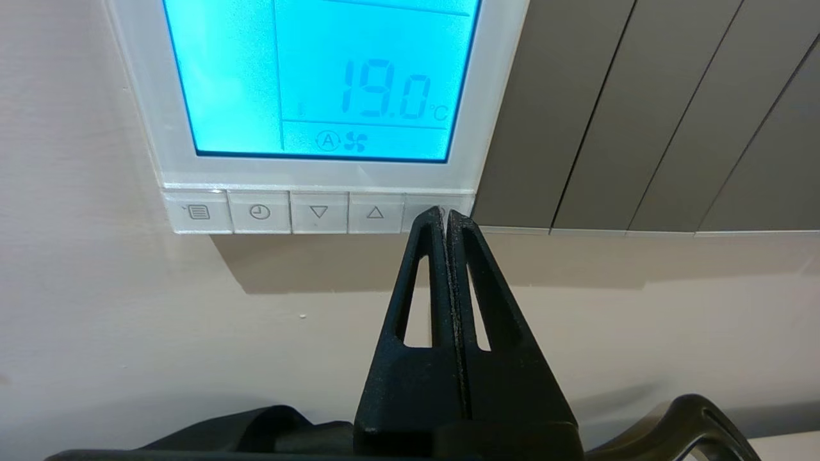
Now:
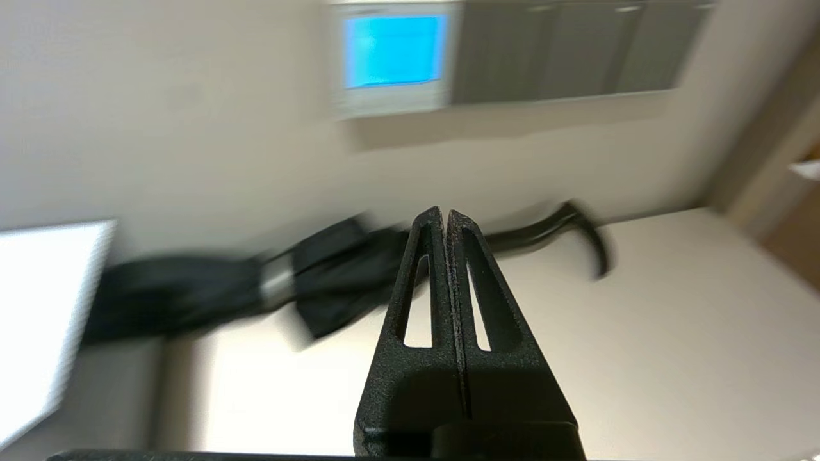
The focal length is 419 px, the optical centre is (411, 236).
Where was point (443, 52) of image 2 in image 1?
[503, 83]
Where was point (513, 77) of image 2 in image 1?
[679, 174]
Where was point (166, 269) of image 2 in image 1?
out of view
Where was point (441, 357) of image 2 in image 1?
on the gripper
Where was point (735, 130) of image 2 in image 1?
out of view
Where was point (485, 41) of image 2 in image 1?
[636, 67]
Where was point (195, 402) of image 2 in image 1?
out of view
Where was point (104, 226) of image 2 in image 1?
out of view
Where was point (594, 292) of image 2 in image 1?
out of view
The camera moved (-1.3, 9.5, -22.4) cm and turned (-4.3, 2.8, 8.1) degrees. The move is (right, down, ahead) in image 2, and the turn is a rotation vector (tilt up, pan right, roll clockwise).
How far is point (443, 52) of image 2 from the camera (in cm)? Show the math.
In image 1: (503, 83)
Lens distortion: small
With the camera's turn undone = (503, 83) rotated by (4.3, -2.8, -8.1) degrees = (459, 37)
Shift in x = 459 − 443 = 16 px
Pixels from centre = 459 − 411 = 48 px
Depth = (focal length × move right − pixels from centre × move ahead) / shift = (419 × (-1.3) − 48 × (-22.4)) / 16 = (-544.7 − (-1075.2)) / 16 = 530.5 / 16 = 33.2 cm
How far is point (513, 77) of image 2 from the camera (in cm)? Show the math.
In image 1: (679, 174)
Lens distortion: small
With the camera's turn undone = (679, 174) rotated by (4.3, -2.8, -8.1) degrees = (642, 108)
Shift in x = 642 − 513 = 129 px
Pixels from centre = 642 − 411 = 231 px
Depth = (focal length × move right − pixels from centre × move ahead) / shift = (419 × (-1.3) − 231 × (-22.4)) / 129 = (-544.7 − (-5174.4)) / 129 = 4629.7 / 129 = 35.9 cm
